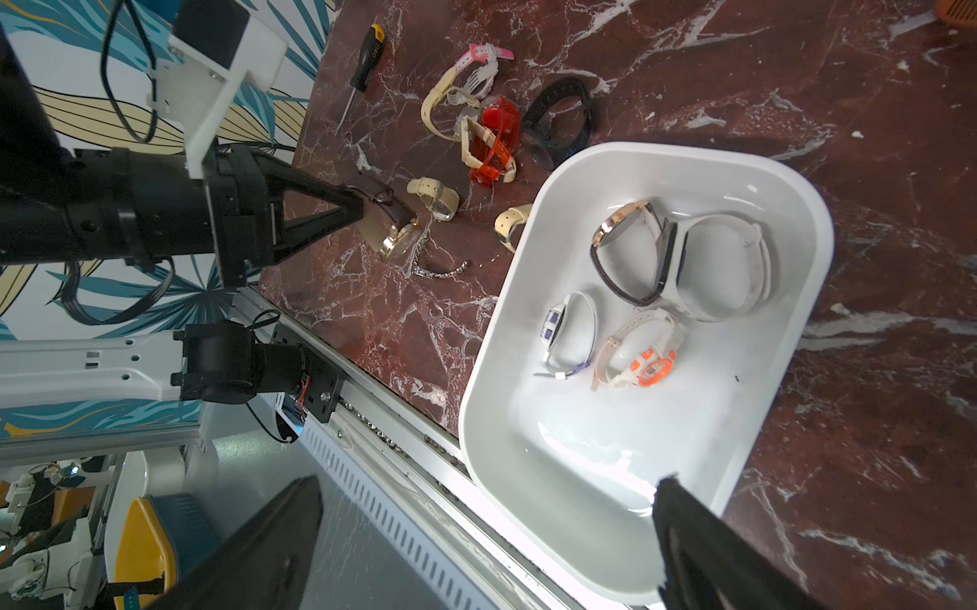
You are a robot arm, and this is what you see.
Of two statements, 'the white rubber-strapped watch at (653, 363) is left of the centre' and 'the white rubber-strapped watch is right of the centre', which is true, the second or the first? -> the second
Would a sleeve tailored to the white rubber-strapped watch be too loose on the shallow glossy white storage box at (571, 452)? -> no
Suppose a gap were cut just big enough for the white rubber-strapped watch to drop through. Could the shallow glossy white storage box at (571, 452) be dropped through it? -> no
